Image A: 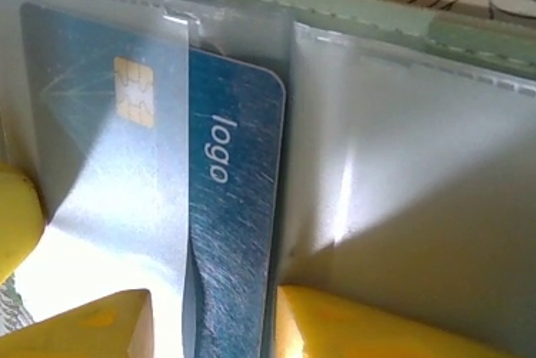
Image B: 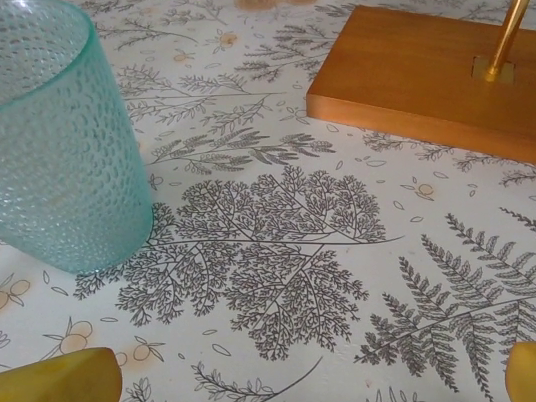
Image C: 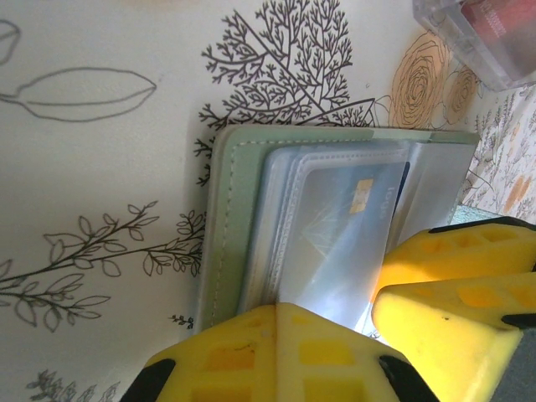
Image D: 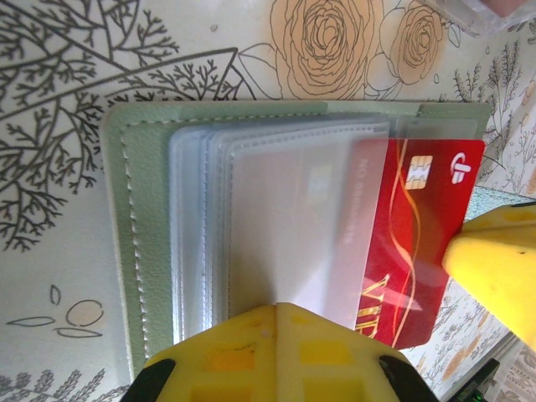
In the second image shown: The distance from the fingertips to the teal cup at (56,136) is 103 millimetres.
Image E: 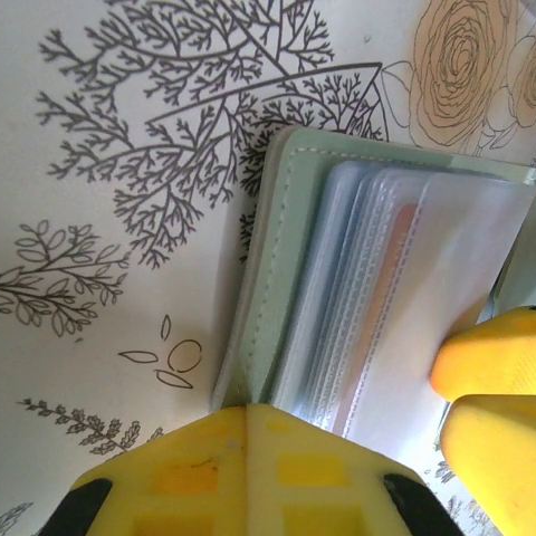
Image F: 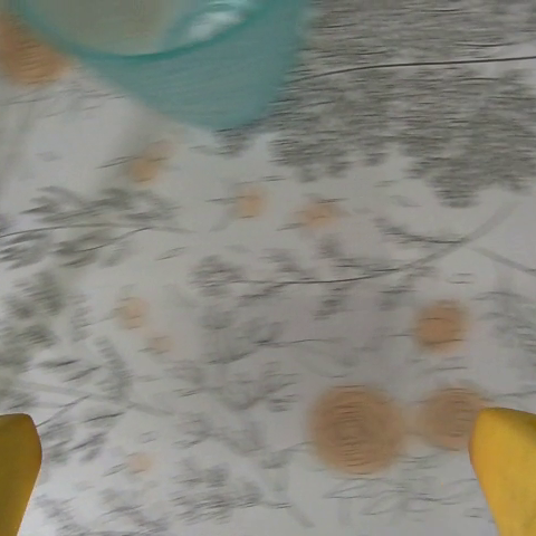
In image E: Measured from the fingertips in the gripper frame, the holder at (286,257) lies 7 millimetres to the right, 38 millimetres up and 6 millimetres forward.
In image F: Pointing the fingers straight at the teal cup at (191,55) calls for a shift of 25 millimetres to the left and 75 millimetres up.
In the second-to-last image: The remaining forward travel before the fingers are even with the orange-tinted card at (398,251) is 15 millimetres.
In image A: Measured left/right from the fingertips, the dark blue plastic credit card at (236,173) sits 3 millimetres to the right.
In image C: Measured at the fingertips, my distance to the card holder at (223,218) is 38 millimetres.
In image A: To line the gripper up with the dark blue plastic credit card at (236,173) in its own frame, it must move 24 millimetres up.
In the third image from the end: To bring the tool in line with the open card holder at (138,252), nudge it left.
